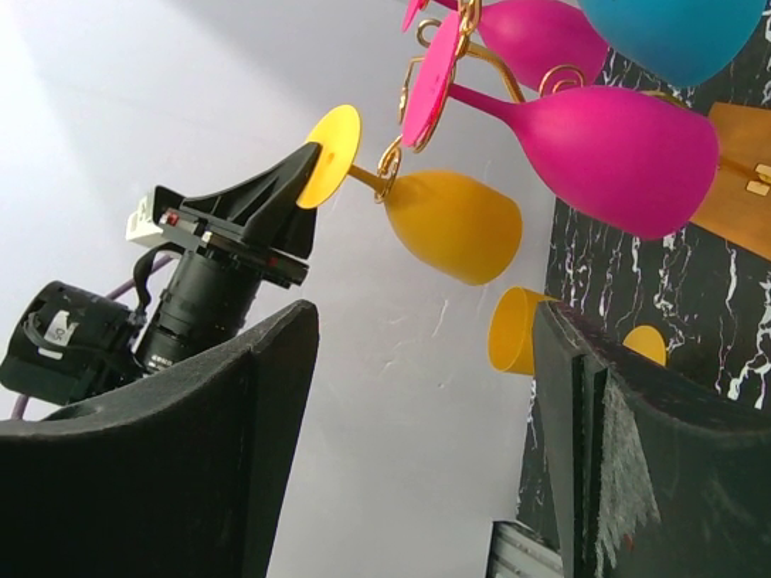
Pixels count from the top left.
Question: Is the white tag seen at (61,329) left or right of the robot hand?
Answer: Left.

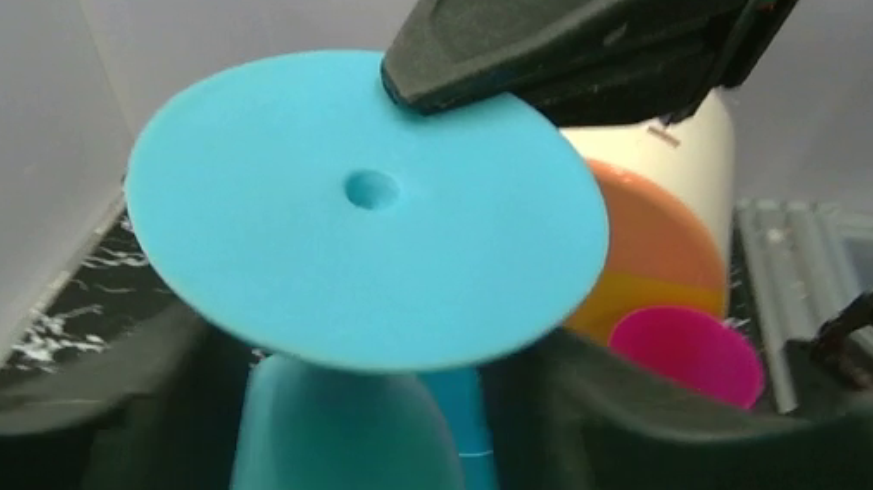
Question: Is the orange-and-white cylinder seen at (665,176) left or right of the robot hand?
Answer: Right.

